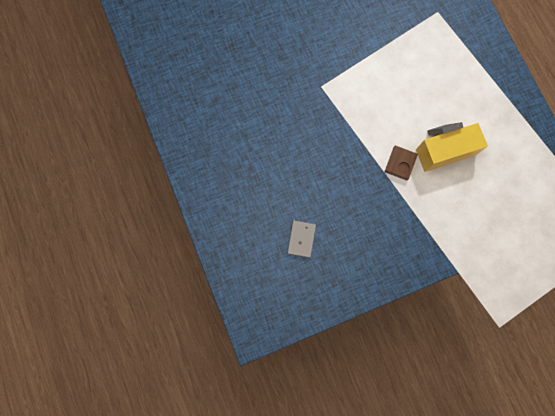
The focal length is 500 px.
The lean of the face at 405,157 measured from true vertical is 89 deg.
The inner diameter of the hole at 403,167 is 1.1 inches.
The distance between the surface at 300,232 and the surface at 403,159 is 11.0 inches.
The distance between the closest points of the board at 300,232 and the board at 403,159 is 7.7 inches.
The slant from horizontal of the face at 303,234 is 0 deg.
